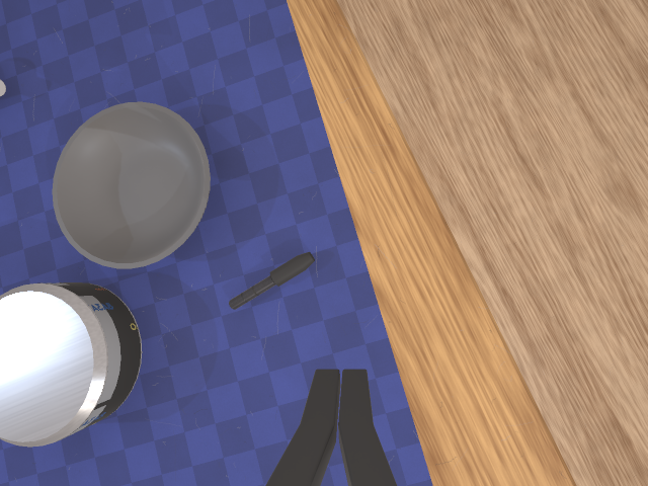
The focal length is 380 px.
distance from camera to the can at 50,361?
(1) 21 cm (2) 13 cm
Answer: (1)
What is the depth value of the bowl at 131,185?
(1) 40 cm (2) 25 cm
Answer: (2)
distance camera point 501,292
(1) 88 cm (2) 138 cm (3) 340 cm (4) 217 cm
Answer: (1)
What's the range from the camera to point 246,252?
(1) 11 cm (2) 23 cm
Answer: (2)
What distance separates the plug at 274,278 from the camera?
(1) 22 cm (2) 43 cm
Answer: (1)
